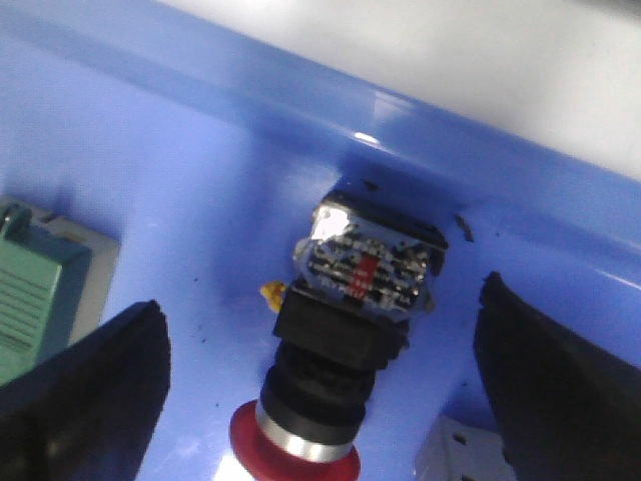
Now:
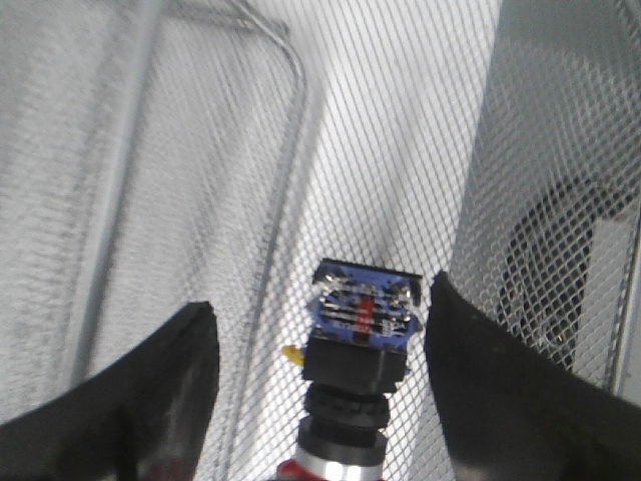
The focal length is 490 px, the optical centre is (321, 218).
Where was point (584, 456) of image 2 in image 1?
on the gripper
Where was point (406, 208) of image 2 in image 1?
out of view
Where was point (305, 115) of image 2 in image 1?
out of view
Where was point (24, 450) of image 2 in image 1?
on the gripper
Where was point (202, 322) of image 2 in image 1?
on the gripper
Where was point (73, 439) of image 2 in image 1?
on the gripper
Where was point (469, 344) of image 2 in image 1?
on the gripper
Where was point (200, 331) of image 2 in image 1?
on the gripper
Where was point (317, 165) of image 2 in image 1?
out of view
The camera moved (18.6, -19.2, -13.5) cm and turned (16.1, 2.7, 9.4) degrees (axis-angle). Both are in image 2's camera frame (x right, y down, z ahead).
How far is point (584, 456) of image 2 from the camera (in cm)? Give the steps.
Same point in image 1: it moves with the camera, so can't triangulate
Depth by eye ≈ 6.1 cm
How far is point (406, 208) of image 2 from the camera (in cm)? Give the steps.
Same point in image 1: out of view, so can't triangulate
Depth by eye ≈ 27.0 cm
